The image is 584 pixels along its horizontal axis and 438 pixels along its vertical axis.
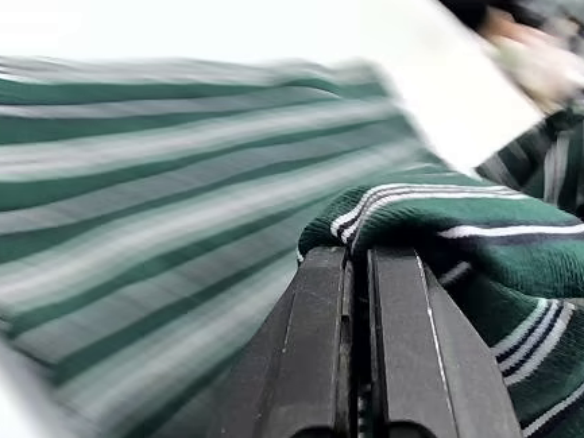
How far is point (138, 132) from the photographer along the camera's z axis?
21.6 cm

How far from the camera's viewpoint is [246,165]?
0.805 ft

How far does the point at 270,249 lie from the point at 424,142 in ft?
0.850

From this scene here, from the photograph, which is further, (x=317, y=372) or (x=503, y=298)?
(x=503, y=298)

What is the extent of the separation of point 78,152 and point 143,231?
0.046 metres

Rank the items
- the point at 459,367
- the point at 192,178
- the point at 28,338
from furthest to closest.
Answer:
1. the point at 192,178
2. the point at 28,338
3. the point at 459,367

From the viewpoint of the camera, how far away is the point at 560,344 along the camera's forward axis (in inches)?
3.43

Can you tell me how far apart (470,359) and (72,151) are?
18.5cm

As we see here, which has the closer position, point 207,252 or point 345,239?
point 345,239

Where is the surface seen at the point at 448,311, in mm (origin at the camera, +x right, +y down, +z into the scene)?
(26, 15, 65)

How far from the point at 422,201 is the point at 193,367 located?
11.1cm

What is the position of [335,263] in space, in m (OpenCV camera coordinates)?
(0.009, 0.009, 0.083)

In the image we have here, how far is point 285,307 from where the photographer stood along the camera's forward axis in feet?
0.231

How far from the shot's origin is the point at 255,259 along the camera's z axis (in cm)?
20.2

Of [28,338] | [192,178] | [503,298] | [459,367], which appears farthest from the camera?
[192,178]

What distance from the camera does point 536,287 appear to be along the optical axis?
0.286 feet

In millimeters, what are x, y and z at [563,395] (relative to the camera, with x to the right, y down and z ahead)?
(65, 43, 92)

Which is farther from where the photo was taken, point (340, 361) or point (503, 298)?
point (503, 298)

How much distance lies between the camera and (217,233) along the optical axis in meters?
0.201

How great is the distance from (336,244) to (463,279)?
0.099 feet

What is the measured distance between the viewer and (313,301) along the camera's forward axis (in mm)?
70

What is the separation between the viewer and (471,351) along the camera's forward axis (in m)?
0.060

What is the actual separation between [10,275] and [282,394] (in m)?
0.131
